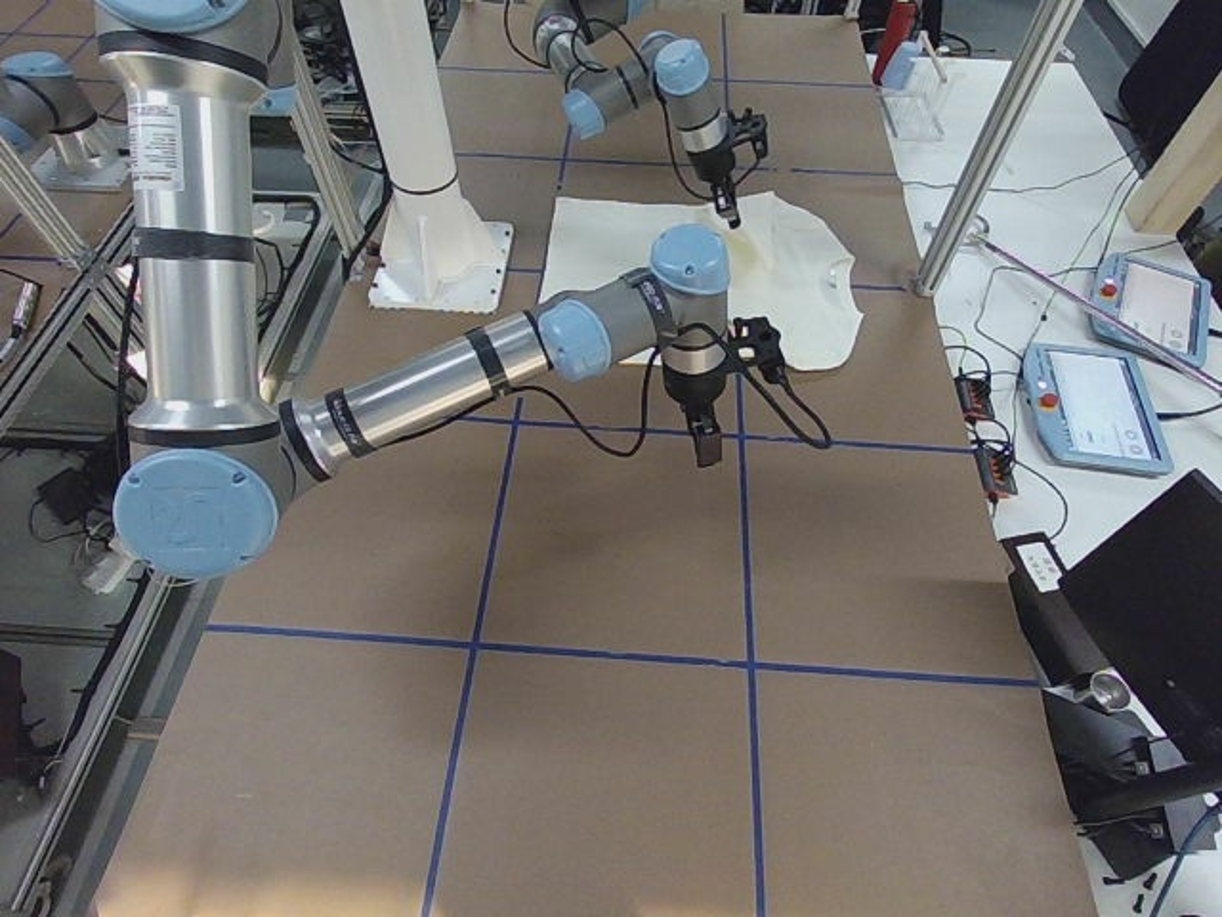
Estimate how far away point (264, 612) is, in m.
1.05
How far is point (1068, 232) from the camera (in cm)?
172.2
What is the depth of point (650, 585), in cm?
107.4
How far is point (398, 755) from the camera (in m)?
0.94
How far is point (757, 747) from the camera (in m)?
0.94
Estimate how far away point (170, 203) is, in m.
0.54
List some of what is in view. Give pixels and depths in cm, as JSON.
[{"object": "black laptop monitor", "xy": [1150, 597], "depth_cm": 86.5}, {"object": "aluminium frame post", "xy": [1039, 54], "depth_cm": 103.5}, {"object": "blue plastic cup", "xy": [898, 69], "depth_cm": 195.2}, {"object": "pink reach grabber stick", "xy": [1192, 367], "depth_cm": 142.7}, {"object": "red cylindrical bottle", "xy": [900, 31], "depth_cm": 198.0}]
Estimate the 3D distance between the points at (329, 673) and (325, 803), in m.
0.17
